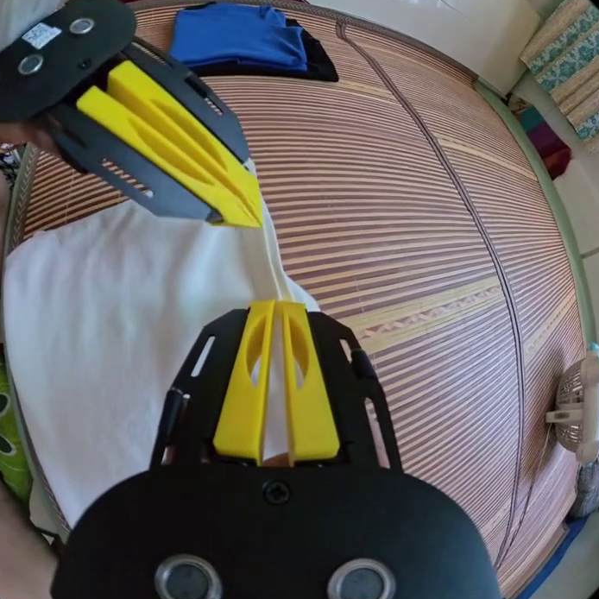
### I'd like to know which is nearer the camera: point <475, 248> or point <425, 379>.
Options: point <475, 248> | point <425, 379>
point <425, 379>

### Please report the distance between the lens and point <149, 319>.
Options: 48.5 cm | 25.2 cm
25.2 cm

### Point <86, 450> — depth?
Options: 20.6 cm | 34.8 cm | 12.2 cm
20.6 cm

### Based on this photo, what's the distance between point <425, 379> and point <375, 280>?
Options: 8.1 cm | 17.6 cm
17.6 cm

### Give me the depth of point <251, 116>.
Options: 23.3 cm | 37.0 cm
37.0 cm

